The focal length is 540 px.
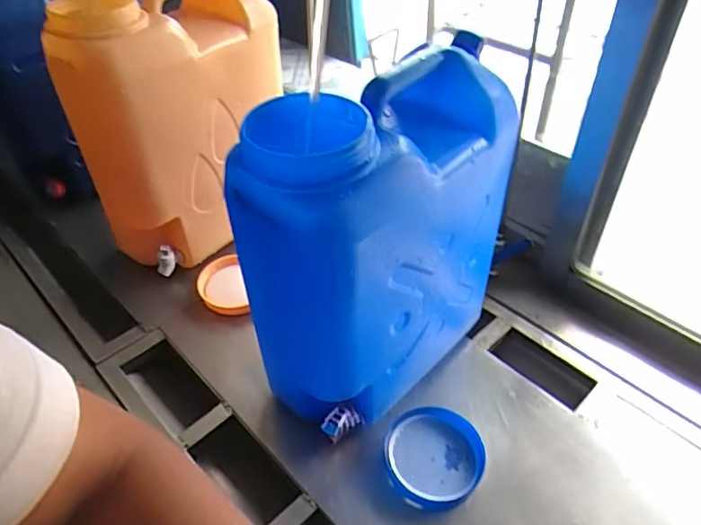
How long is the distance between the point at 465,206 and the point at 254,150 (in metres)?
0.241

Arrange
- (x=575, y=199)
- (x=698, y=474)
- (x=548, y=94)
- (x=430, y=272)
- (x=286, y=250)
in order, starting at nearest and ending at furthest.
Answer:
(x=286, y=250) < (x=430, y=272) < (x=698, y=474) < (x=575, y=199) < (x=548, y=94)

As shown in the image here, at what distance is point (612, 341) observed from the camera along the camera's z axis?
0.834 metres

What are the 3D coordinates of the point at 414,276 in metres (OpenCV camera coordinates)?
(0.066, 0.014, 0.562)

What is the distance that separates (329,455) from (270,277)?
0.881 ft

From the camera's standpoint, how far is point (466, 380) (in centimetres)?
77.6

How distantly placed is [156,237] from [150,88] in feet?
0.776

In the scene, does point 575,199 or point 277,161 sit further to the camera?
point 575,199

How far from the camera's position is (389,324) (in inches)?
22.29

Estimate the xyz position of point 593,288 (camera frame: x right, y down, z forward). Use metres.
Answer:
(0.385, 0.041, 0.861)

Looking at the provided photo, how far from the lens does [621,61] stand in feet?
2.095

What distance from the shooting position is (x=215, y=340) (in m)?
0.833

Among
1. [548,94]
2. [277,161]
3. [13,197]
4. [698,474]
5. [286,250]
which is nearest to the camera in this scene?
[277,161]

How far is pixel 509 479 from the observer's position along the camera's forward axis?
66.0 centimetres

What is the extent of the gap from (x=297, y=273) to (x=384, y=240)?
0.092 m

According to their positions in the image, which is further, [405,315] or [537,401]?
[537,401]

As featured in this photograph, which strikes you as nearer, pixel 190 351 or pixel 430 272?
pixel 430 272

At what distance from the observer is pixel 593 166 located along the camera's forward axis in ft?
2.417

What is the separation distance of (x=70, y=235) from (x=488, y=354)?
769 mm

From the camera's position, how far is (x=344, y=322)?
53.2 centimetres

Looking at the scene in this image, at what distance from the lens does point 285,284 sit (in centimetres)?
54.9

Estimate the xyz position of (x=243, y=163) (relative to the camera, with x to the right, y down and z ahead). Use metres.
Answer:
(-0.092, -0.085, 0.465)

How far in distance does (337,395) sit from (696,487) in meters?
0.446
